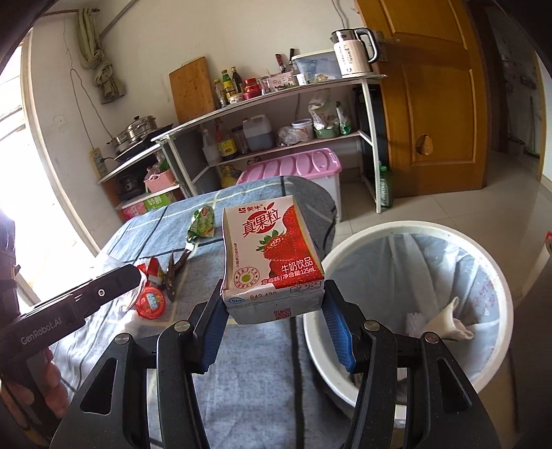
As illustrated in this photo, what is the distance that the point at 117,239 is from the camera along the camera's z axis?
511 millimetres

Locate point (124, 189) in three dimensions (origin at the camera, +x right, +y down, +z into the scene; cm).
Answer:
(-109.7, -31.7, 124.7)

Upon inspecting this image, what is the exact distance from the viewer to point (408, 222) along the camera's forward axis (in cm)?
25.4

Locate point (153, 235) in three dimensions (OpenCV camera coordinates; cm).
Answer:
(-29.1, 0.7, 45.0)

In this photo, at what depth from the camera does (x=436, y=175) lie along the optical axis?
3.210ft

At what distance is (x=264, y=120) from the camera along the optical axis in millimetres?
1130

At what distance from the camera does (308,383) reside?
0.486 feet

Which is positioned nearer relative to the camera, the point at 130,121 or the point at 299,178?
the point at 299,178

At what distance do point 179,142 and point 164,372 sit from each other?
4.131 feet

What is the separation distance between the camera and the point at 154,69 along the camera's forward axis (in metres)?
1.034

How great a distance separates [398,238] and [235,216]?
0.234 metres

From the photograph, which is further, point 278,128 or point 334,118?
point 278,128

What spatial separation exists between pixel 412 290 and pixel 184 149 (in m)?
1.259

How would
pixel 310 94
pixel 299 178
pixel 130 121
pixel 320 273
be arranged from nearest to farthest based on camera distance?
pixel 320 273
pixel 299 178
pixel 310 94
pixel 130 121

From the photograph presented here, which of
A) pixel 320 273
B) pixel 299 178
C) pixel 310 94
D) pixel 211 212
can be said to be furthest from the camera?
pixel 310 94

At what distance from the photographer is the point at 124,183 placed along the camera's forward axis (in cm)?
123.0

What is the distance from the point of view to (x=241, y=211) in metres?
0.138

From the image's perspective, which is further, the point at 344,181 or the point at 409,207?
the point at 344,181

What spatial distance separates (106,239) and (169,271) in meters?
1.386

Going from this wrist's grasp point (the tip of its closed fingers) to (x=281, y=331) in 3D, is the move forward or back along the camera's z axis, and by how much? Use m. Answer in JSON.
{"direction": "forward", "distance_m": 0.060}

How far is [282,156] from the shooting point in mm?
1257

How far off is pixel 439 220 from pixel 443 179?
31.7 centimetres

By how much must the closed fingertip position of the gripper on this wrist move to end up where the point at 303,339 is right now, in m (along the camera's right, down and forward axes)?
(0.027, 0.066, 0.055)

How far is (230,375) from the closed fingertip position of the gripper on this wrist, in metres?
0.112

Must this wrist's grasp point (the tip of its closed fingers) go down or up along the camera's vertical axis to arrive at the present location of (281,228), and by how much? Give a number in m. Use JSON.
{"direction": "up", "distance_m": 0.039}

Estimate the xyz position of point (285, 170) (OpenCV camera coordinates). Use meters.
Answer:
(0.055, -0.315, 1.049)

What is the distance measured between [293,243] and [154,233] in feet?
1.484
